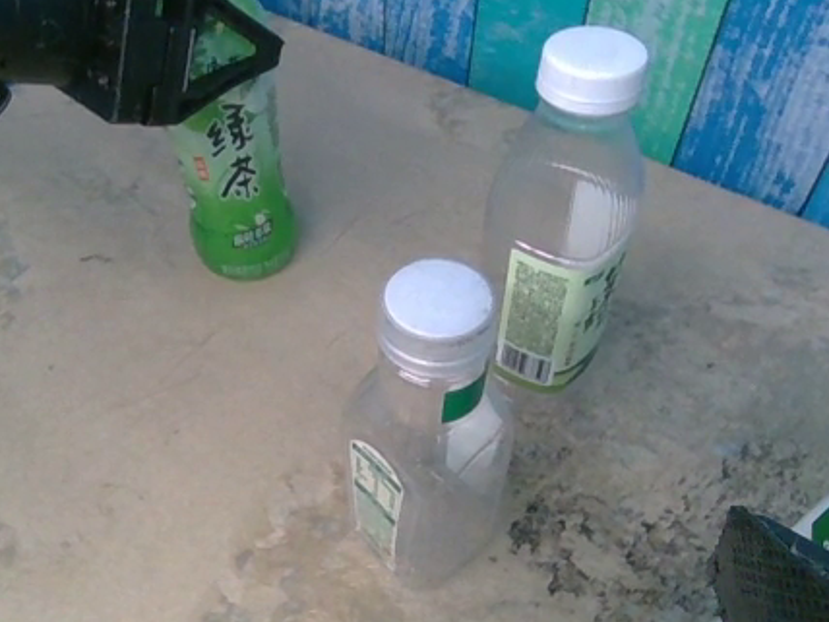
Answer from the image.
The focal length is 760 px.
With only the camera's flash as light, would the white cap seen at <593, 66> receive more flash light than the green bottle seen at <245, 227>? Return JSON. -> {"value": "yes"}
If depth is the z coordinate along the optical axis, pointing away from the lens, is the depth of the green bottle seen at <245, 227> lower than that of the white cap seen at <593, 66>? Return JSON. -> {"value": "no"}
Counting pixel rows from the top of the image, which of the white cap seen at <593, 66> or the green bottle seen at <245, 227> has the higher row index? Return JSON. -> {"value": "the green bottle"}
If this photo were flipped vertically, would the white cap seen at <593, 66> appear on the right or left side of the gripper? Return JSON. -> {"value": "right"}
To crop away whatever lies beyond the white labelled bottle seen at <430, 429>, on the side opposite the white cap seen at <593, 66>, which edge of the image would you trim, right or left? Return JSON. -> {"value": "left"}
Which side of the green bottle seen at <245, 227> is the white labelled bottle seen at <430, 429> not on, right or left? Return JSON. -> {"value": "left"}
